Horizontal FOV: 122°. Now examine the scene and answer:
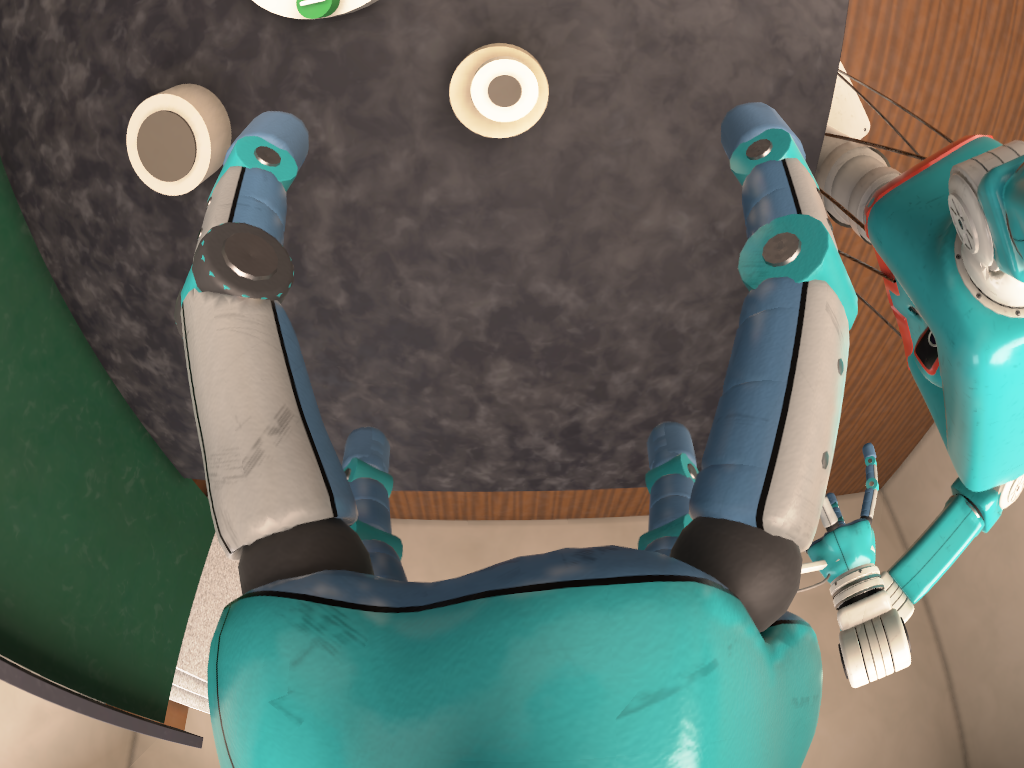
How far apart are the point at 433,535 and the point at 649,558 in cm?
257.1

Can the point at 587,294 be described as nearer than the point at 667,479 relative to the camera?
No

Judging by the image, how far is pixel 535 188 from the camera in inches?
20.59

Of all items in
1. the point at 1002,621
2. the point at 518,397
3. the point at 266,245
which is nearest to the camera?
the point at 266,245

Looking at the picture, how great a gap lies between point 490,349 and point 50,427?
80.0 centimetres

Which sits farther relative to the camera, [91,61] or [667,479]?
[91,61]

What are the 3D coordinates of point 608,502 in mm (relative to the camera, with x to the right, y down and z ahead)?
(496, 610, 2390)

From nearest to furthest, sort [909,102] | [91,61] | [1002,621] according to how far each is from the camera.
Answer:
1. [91,61]
2. [909,102]
3. [1002,621]

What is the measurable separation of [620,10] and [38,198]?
86.6 cm

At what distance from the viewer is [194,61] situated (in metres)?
0.38

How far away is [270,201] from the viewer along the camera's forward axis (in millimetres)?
67

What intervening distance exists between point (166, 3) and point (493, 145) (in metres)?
0.44

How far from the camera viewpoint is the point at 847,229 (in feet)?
4.19

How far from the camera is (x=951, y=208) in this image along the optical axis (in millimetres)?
279

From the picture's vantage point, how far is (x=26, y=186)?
0.43m

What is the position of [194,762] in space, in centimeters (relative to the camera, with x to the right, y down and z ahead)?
(-153.2, 182.6, 144.0)

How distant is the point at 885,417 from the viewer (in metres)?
1.96

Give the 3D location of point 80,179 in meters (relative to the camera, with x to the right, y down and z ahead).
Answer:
(-0.625, -0.296, 0.451)

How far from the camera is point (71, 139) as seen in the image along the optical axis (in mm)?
406

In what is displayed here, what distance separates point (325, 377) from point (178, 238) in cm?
32.1

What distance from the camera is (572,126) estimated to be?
0.47 metres

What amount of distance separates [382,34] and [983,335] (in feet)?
2.14

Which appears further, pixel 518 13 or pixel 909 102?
pixel 909 102
